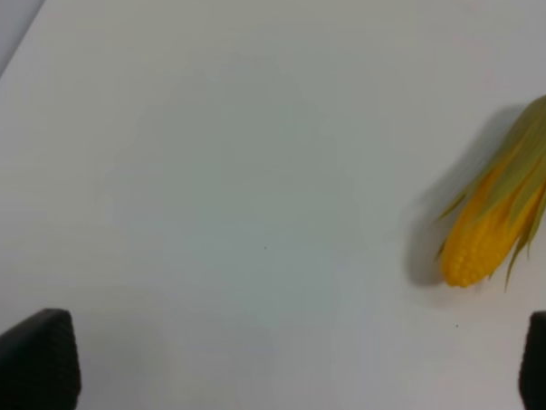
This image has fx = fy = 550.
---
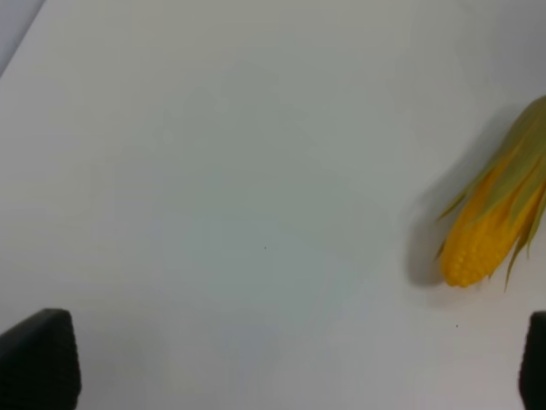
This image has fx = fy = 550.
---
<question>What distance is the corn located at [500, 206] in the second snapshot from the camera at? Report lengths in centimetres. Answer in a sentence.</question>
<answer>Judging by eye, the corn located at [500, 206] in the second snapshot is 35.4 cm from the camera.</answer>
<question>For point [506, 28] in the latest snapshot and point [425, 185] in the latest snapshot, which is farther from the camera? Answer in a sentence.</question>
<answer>Between point [506, 28] in the latest snapshot and point [425, 185] in the latest snapshot, the one lying at greater depth is point [506, 28] in the latest snapshot.</answer>
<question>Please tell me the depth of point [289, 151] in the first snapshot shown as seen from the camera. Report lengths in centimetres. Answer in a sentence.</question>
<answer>The z-distance from the camera to point [289, 151] in the first snapshot shown is 43.3 cm.</answer>
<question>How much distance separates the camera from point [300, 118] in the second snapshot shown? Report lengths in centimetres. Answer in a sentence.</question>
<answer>The range from the camera to point [300, 118] in the second snapshot shown is 44.8 cm.</answer>
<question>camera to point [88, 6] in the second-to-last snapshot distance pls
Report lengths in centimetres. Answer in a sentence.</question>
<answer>The estimated depth of point [88, 6] in the second-to-last snapshot from the camera is 50.7 cm.</answer>
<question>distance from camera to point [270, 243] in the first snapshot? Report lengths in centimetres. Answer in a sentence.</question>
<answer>The distance between the lens and point [270, 243] in the first snapshot is 39.4 cm.</answer>
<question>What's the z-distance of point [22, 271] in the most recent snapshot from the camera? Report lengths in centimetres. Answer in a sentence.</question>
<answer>The distance between the lens and point [22, 271] in the most recent snapshot is 37.8 cm.</answer>
